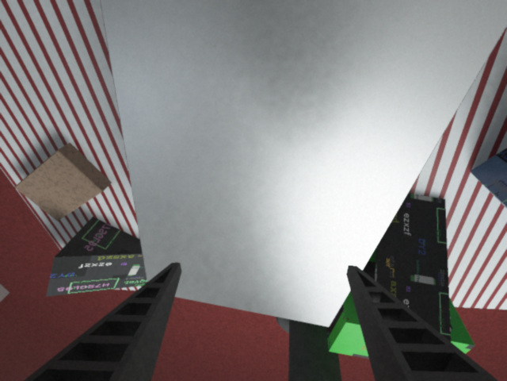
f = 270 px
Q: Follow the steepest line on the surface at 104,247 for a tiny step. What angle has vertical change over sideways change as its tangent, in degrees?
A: 90°
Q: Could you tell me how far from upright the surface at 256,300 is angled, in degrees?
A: 90°
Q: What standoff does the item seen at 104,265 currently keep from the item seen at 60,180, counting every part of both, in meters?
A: 0.019 m
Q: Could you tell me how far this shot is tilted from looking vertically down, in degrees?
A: 36°
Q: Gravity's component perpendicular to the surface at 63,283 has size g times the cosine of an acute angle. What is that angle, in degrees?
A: 33°
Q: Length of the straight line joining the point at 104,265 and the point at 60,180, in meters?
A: 0.102 m
